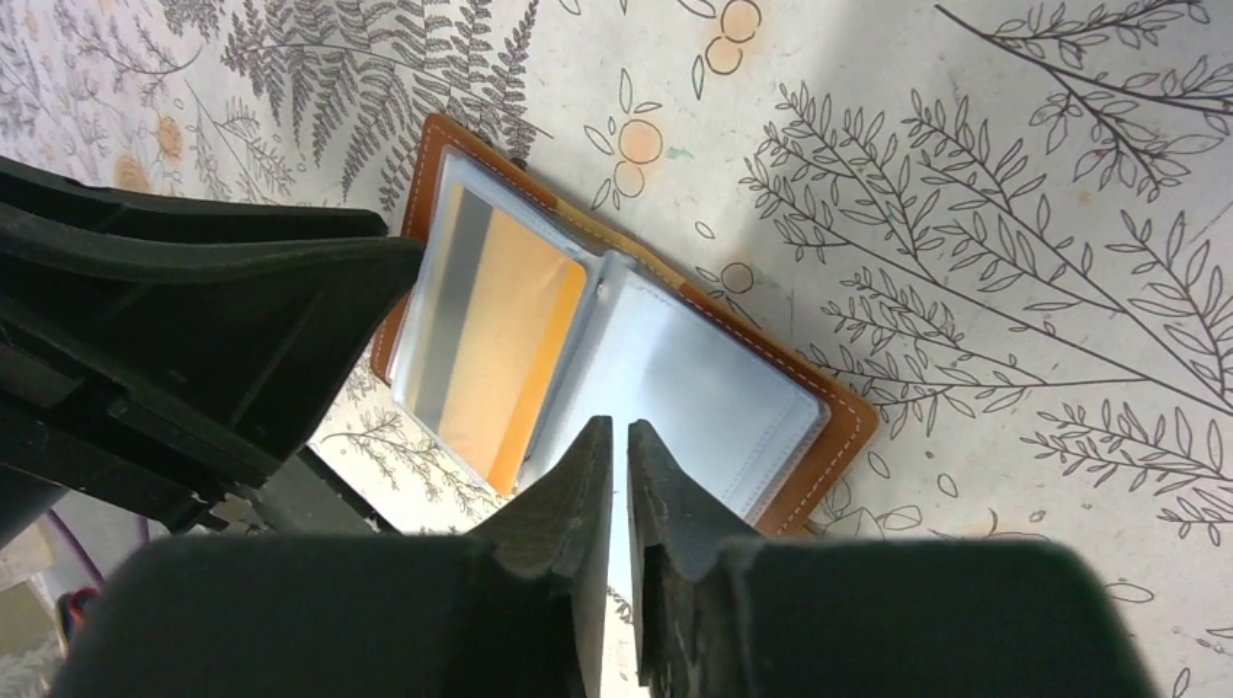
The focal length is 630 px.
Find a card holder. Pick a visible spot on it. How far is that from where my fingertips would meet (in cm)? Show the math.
Where the fingertips would meet: pixel (619, 433), depth ≈ 14.9 cm
Card holder: pixel (554, 330), depth ≈ 18.8 cm
Forward = object depth − fingertip depth = 18.8 − 14.9 = 3.9 cm
Right of the fingertips ≈ -1.9 cm
Down from the fingertips ≈ -2.6 cm
Distance = √(forward² + right² + down²) = √(3.9² + (-1.9)² + (-2.6)²) = 5.1 cm
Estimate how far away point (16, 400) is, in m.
0.13
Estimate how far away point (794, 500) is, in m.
0.16
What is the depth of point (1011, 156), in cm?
12.1
